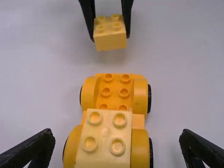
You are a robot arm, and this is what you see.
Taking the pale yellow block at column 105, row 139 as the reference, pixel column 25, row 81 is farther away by 88 mm.
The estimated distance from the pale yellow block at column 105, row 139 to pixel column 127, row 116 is 20 mm.
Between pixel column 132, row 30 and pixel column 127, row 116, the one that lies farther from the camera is pixel column 132, row 30.
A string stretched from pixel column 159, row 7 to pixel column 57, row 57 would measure 193 mm.
